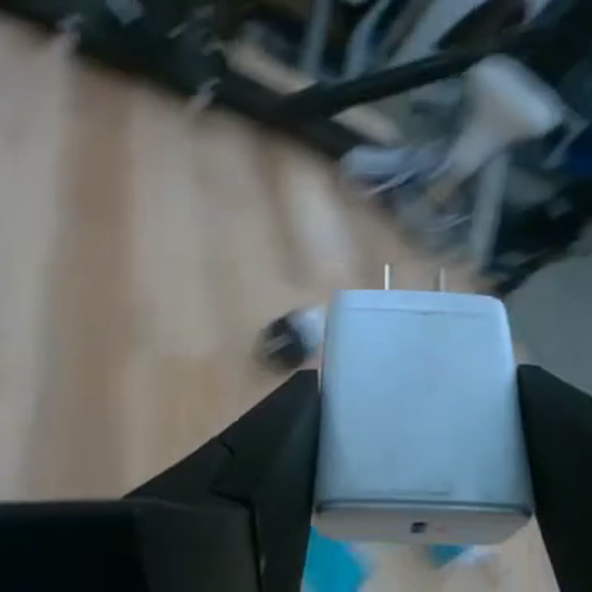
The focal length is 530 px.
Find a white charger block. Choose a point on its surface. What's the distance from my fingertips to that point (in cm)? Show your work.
Where the fingertips would meet: at (423, 394), depth ≈ 11.0 cm
White charger block: at (423, 482), depth ≈ 8.9 cm
Forward = object depth − fingertip depth = 8.9 − 11.0 = -2.1 cm
Right of the fingertips ≈ -0.2 cm
Down from the fingertips ≈ 1.1 cm
Straight-line distance = √(forward² + right² + down²) = √((-2.1)² + (-0.2)² + 1.1²) = 2.4 cm
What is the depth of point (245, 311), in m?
0.329
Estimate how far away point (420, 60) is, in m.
0.530
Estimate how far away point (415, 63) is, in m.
0.530
